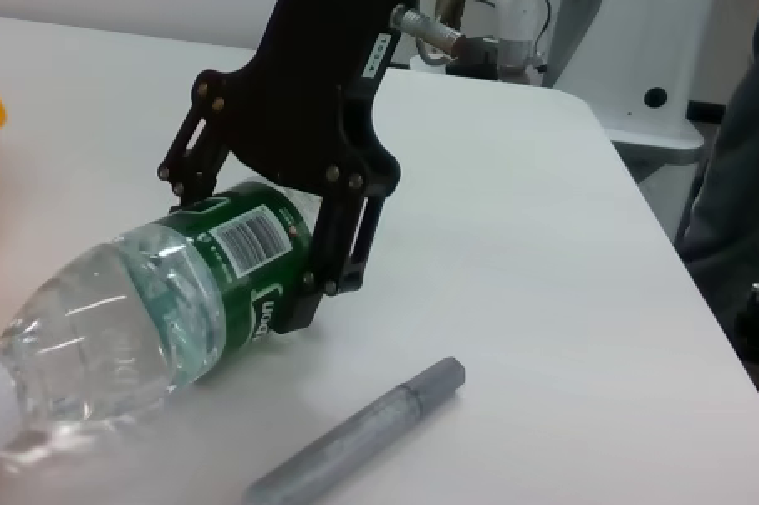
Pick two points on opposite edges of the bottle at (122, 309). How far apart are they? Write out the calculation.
Physical size ≈ 5.4 cm
Edge pixels: (93, 250), (165, 394)
Apparent size = √((165 - 93)² + (394 - 250)²) = 161 px
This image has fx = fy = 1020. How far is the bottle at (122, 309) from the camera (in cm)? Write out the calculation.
Depth = focal length × physical size / apparent size = 1020 × 5.4 / 161 = 34.2 cm
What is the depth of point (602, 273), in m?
0.507
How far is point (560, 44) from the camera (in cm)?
204.0
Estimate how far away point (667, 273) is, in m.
0.514
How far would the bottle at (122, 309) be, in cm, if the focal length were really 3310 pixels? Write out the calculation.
Depth = focal length × physical size / apparent size = 3310 × 5.4 / 161 = 111.0 cm
